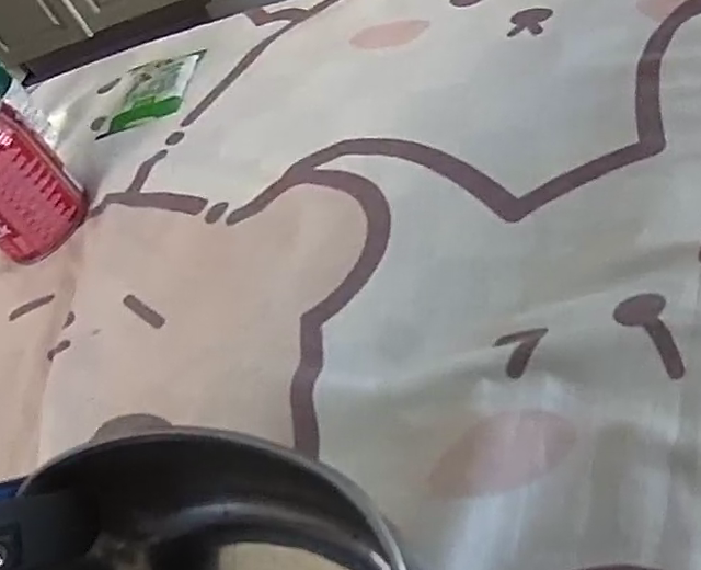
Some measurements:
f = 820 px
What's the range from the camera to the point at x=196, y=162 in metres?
0.466 m.

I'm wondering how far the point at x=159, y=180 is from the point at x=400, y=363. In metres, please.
0.222 m.

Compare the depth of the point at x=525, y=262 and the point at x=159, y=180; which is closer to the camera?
The point at x=525, y=262.

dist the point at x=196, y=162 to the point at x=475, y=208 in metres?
0.185 m.

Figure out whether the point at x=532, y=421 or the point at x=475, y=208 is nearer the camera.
The point at x=532, y=421.

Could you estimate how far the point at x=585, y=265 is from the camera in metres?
0.310 m.

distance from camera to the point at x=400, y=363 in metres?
0.317 m.

